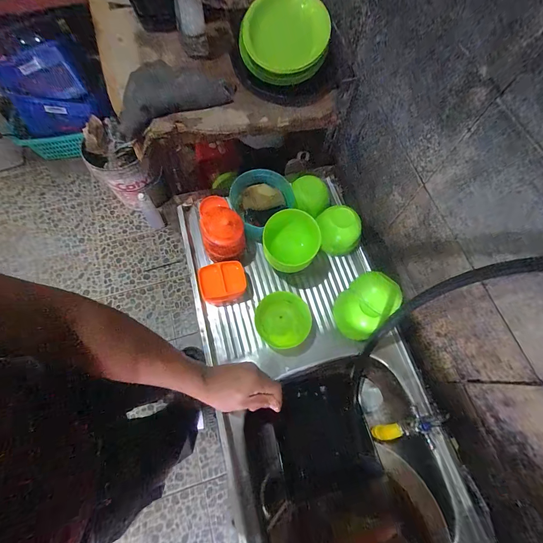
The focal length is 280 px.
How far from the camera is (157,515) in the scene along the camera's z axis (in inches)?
43.26

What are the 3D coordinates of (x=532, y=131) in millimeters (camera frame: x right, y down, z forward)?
(267, -143, 290)

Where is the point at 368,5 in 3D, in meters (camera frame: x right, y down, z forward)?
(0.164, -0.452, 0.474)

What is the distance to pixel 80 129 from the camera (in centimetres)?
135.7

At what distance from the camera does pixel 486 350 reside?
42.0cm

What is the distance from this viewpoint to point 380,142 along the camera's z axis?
1.742 feet

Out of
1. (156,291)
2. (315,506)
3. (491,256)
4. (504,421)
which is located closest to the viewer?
(491,256)

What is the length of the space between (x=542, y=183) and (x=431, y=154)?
0.155m

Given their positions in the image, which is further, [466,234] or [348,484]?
[348,484]

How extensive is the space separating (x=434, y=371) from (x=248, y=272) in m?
0.422

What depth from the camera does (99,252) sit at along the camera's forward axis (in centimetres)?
146.1

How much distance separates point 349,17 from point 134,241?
1.328 meters

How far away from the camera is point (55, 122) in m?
1.442

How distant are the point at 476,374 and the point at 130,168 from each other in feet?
4.466

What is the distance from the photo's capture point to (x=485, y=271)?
0.368 m

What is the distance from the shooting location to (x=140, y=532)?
1.077 m

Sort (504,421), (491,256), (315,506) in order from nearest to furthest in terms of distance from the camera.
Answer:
(491,256) < (504,421) < (315,506)

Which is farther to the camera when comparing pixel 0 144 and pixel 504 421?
pixel 0 144

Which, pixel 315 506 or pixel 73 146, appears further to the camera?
pixel 73 146

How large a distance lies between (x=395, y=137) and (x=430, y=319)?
330mm

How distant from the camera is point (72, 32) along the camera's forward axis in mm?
1355

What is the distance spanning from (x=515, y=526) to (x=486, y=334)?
0.324 m

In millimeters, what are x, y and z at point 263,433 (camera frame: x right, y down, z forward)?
(-19, 347, 621)
